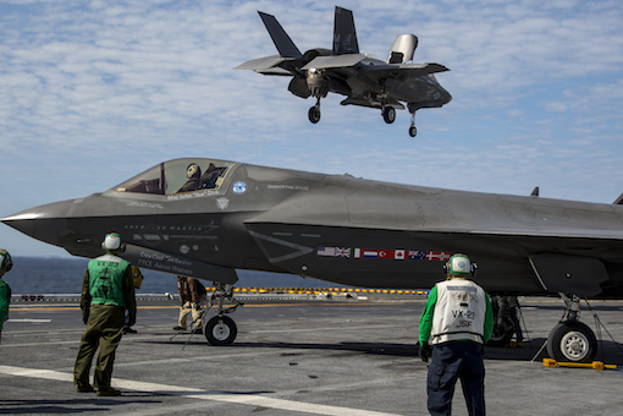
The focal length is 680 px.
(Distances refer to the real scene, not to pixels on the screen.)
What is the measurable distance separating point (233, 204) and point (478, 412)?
8349mm

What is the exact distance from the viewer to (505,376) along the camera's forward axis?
445 inches

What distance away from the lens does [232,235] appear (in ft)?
46.0

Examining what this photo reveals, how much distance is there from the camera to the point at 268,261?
1404cm

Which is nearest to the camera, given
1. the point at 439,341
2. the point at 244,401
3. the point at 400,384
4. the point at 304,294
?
the point at 439,341

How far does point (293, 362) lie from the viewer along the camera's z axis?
12.1 m

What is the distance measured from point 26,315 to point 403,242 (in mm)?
14974

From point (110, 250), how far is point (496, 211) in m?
8.71

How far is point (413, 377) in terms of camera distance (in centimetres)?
1080

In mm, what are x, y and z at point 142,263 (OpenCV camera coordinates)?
(-3379, 1105, 13781)

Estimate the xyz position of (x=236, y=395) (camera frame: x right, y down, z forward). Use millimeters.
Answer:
(-946, 2361, 8752)

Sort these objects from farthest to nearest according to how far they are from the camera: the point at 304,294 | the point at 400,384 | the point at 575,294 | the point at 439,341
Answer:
1. the point at 304,294
2. the point at 575,294
3. the point at 400,384
4. the point at 439,341

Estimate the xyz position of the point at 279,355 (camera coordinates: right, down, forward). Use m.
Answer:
(-0.62, 2.80, 13.19)

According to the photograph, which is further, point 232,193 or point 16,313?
point 16,313

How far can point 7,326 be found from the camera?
1860 cm

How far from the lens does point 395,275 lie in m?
13.9

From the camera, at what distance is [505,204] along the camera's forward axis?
1489 cm

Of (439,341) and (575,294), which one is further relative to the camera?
(575,294)

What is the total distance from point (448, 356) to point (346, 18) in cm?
2076

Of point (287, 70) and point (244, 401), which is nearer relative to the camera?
point (244, 401)

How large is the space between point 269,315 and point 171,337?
32.2ft

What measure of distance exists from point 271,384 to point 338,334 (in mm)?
8982

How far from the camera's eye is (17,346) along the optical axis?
13.4 m
